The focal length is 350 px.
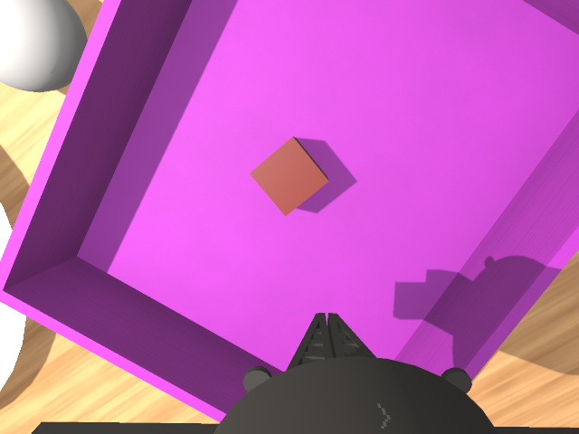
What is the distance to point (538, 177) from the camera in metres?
0.199

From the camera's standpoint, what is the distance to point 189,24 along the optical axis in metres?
0.205

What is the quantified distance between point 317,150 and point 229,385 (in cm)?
14.8

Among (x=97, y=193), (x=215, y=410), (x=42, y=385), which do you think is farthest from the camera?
(x=42, y=385)

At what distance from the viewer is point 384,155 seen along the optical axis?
21.2 cm

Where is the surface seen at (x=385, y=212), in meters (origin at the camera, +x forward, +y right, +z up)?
(0.218, 0.059, 0.003)

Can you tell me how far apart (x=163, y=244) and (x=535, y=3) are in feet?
0.834

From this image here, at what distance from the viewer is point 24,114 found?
0.742 feet

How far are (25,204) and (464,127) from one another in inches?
9.32

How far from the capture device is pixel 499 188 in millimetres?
211

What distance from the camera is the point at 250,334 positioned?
24.2 cm

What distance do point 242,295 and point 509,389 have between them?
19.1 cm

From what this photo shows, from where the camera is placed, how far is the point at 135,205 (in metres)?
0.230

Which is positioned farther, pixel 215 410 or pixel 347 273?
pixel 347 273

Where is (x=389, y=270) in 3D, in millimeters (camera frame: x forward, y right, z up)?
(226, 64, -34)

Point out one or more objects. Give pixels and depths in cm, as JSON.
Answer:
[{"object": "bin", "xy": [374, 247], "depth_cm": 22.3}, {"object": "cube", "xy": [289, 175], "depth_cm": 18.8}, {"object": "ball", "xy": [40, 43], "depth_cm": 17.2}]

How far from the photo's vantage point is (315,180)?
0.616 ft

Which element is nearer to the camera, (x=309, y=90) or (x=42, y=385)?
(x=309, y=90)
